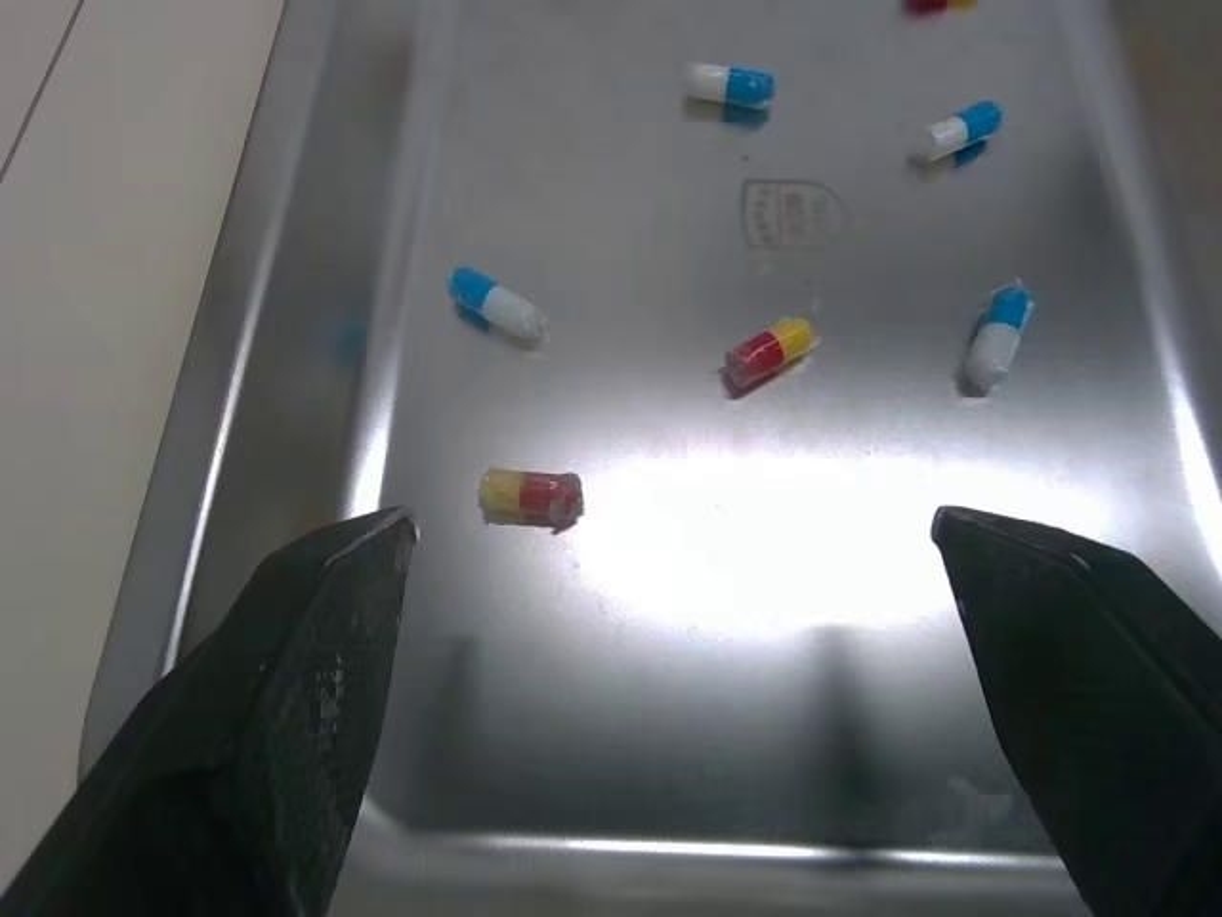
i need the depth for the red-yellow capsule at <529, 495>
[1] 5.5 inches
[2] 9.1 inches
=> 1
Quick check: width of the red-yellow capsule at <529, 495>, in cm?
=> 1.0 centimeters.
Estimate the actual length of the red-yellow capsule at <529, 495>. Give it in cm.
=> 2.0 centimeters.
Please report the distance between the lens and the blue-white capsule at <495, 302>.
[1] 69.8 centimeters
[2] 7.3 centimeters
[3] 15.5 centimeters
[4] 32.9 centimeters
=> 3
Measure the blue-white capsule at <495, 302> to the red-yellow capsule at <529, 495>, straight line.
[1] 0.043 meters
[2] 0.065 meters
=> 1
